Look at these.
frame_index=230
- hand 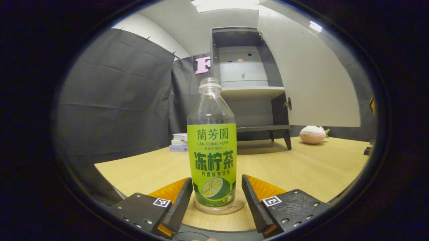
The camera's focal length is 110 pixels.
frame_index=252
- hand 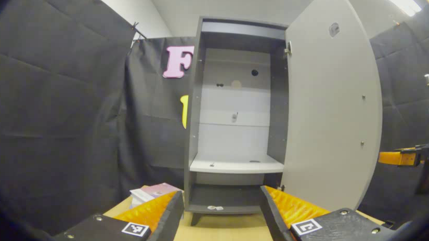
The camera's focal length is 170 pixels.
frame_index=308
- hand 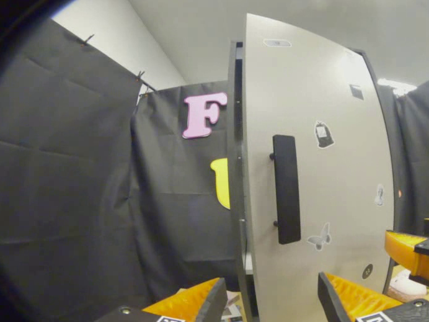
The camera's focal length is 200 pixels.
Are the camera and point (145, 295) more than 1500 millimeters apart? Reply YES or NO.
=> NO
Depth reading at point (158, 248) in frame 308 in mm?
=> 1034
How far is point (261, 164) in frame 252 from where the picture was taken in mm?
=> 690
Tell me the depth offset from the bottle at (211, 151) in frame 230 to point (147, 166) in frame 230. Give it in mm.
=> 209
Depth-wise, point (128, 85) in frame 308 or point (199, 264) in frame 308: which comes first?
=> point (199, 264) in frame 308
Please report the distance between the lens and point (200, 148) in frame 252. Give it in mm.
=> 869
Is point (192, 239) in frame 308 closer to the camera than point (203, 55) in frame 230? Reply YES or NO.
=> YES
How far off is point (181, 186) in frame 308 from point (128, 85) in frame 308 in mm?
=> 890
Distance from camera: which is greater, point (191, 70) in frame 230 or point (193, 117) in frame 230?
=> point (191, 70) in frame 230
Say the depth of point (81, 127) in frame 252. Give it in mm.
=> 805
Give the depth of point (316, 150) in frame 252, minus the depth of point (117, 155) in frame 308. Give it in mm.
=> -710
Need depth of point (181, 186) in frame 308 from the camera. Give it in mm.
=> 1123
